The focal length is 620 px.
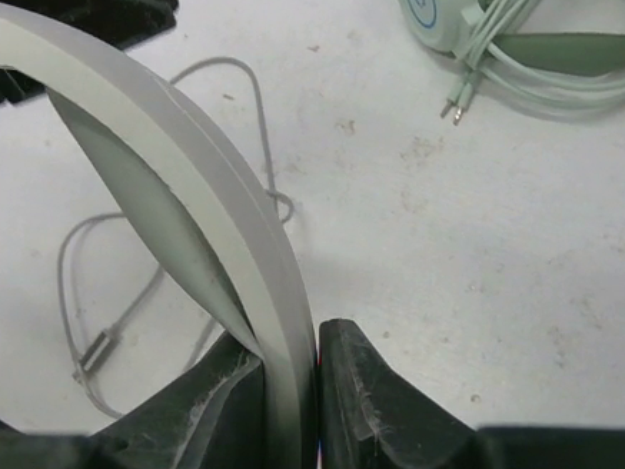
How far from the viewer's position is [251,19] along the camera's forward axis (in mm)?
621

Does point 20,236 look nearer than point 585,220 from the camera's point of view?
No

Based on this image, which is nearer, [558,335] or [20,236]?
[558,335]

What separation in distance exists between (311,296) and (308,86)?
20.1 cm

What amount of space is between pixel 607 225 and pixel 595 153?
61 mm

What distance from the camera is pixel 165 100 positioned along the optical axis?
0.108 meters

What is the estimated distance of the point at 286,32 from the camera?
0.604 m

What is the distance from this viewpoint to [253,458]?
9.6 centimetres

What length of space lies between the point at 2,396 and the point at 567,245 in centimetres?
48.0

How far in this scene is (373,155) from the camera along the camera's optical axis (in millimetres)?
530

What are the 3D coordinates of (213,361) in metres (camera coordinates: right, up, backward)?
(-0.017, -0.022, -0.108)

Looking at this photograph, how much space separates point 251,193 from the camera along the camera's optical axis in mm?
114

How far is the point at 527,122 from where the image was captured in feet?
1.662

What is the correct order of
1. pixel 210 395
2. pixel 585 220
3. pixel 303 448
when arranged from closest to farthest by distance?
pixel 210 395 < pixel 303 448 < pixel 585 220

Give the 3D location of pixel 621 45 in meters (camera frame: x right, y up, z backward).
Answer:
(0.231, 0.141, -0.466)

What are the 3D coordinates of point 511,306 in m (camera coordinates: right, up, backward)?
(0.145, -0.053, -0.453)

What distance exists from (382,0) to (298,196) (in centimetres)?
21.2

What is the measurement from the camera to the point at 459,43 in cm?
50.1

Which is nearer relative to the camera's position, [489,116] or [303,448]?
[303,448]

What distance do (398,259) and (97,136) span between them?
396 millimetres

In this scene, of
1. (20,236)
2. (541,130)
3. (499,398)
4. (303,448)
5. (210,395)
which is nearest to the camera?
(210,395)

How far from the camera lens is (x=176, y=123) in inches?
4.15

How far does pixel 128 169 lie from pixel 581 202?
43.1 centimetres
